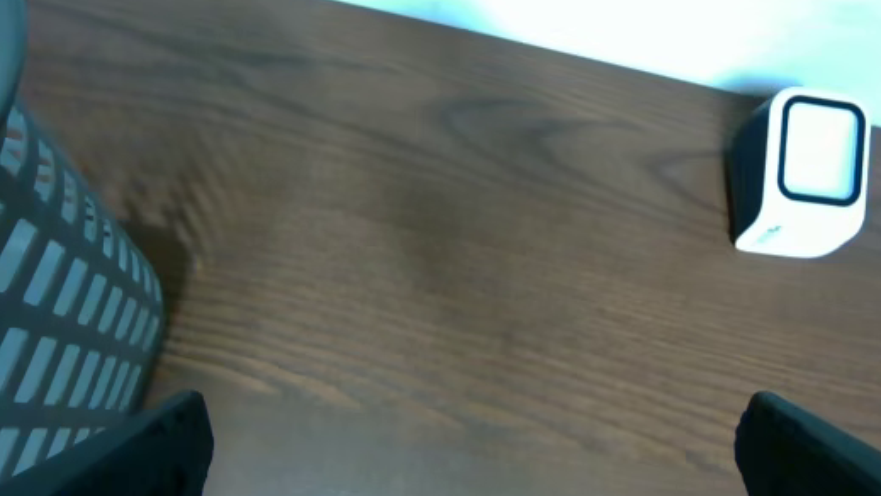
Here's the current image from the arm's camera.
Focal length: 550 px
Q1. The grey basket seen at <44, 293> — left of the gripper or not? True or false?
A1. True

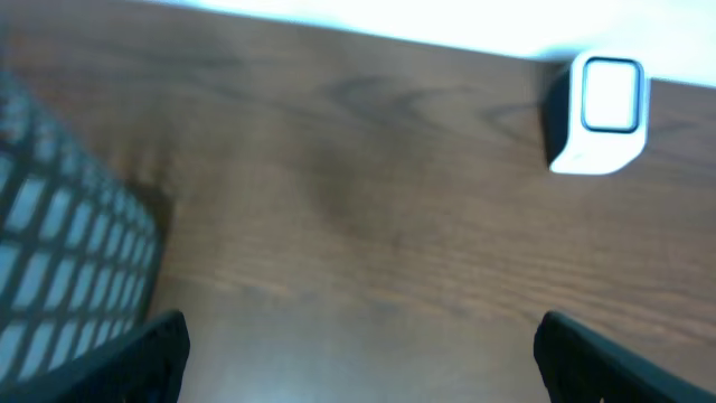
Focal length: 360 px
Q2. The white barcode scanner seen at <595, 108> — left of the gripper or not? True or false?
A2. False

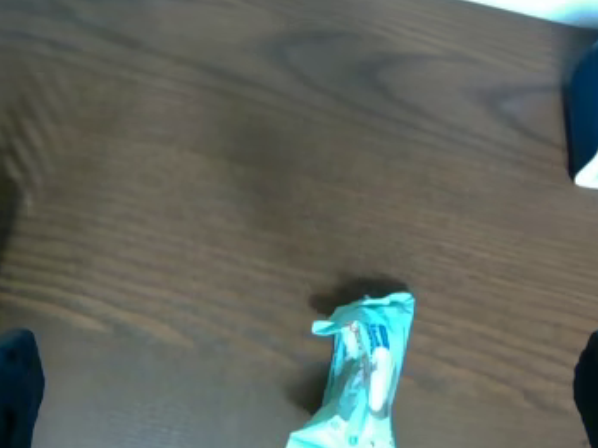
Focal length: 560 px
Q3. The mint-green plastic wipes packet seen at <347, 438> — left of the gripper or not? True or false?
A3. False

